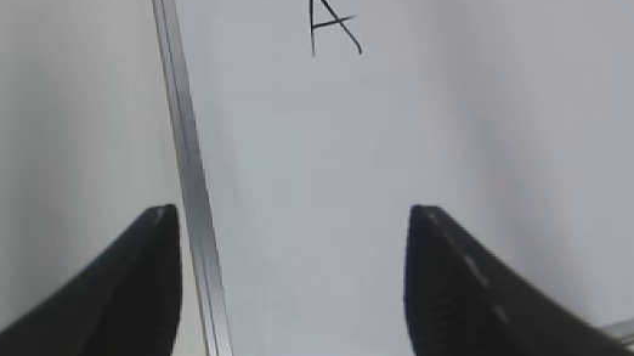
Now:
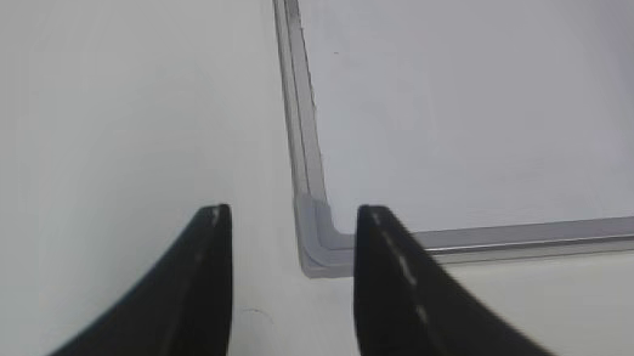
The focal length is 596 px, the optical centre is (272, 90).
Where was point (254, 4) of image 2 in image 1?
[153, 141]
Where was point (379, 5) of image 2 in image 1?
[278, 137]
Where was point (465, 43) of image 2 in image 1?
[357, 180]
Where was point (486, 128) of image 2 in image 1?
[371, 281]
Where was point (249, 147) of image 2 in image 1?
hidden
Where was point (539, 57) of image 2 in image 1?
[420, 193]
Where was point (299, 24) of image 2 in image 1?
[201, 170]
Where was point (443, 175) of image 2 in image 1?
[335, 338]
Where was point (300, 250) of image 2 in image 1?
out of view
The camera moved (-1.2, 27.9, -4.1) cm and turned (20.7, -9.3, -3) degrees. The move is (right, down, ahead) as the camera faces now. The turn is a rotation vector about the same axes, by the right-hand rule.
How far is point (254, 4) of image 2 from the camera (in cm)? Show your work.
In image 1: (153, 141)
Lens distortion: small
Corrected for the turn = (153, 141) rotated by (-20.7, 9.3, 3) degrees = (237, 368)
Parallax in y = 368 - 4 = 364 px
Pixels from centre = 368 - 90 = 278 px
Depth = (focal length * move down - pixels from centre * move ahead) / parallax = (596 * 27.9 - 278 * (-4.1)) / 364 = (16628.4 - (-1139.8)) / 364 = 17768.2 / 364 = 48.8 cm
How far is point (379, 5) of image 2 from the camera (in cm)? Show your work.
In image 1: (278, 137)
Lens distortion: small
Corrected for the turn = (278, 137) rotated by (-20.7, 9.3, 3) degrees = (374, 377)
Parallax in y = 377 - 5 = 372 px
Pixels from centre = 377 - 90 = 287 px
Depth = (focal length * move down - pixels from centre * move ahead) / parallax = (596 * 27.9 - 287 * (-4.1)) / 372 = (16628.4 - (-1176.7)) / 372 = 17805.1 / 372 = 47.9 cm
